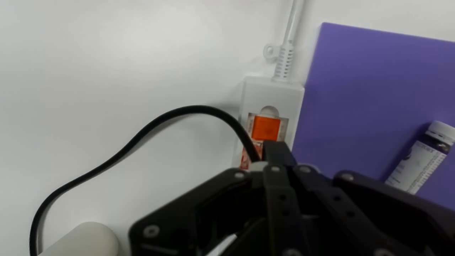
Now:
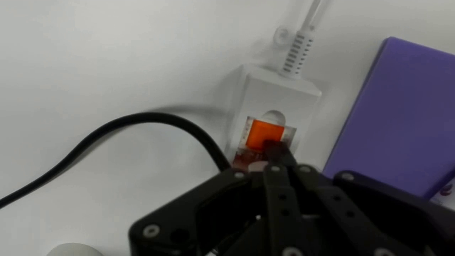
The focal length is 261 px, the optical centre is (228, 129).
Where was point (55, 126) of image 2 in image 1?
[74, 117]
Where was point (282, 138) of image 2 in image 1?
moved
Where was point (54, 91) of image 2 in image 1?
[73, 89]
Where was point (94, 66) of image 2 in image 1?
[100, 68]
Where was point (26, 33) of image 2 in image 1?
[54, 48]
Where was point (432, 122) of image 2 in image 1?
[381, 91]
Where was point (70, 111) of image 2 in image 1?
[84, 104]
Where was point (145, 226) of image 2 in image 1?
on the gripper
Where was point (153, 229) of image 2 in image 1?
on the gripper
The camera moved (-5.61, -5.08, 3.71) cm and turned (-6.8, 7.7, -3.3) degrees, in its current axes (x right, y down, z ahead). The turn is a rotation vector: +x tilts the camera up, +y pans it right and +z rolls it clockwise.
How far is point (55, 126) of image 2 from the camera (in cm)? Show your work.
Same point in image 1: (74, 117)
Lens distortion: small
Corrected for the turn = (74, 117) rotated by (6.8, -7.7, 3.3) degrees = (21, 72)
Disparity in y = 72 - 126 = -54 px
Pixels from centre = 72 - 129 = -57 px
Depth = (focal length * move down - pixels from centre * move ahead) / disparity = (261 * (-5.08) - (-57) * 3.71) / (-54) = (-1325.88 - (-211.47)) / (-54) = -1114.41 / (-54) = 20.6 cm
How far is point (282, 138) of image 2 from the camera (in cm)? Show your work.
Same point in image 1: it moved, so can't triangulate
Estimated depth ≈ 17.3 cm
